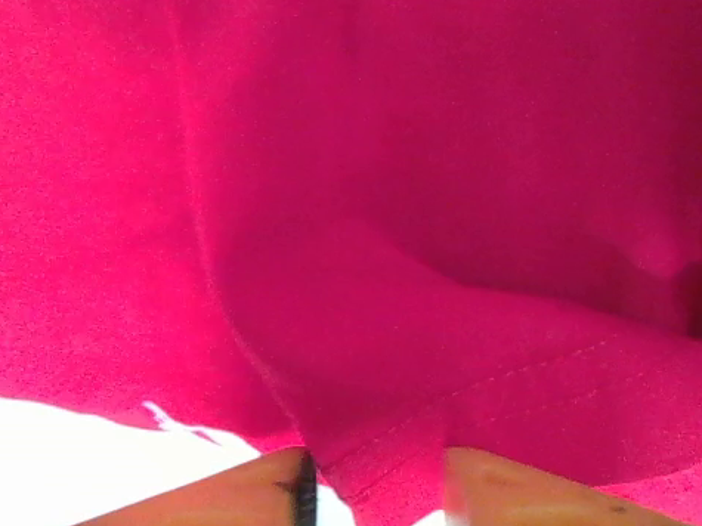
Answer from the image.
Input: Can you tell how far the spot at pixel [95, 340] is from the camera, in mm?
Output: About 94 millimetres.
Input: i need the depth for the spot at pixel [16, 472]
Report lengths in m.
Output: About 0.122 metres.
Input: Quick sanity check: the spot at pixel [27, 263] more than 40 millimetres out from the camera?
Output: Yes.
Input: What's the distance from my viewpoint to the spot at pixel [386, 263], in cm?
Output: About 9.4 centimetres.
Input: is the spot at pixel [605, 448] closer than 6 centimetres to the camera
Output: No.
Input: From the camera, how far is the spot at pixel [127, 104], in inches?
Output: About 3.2 inches.
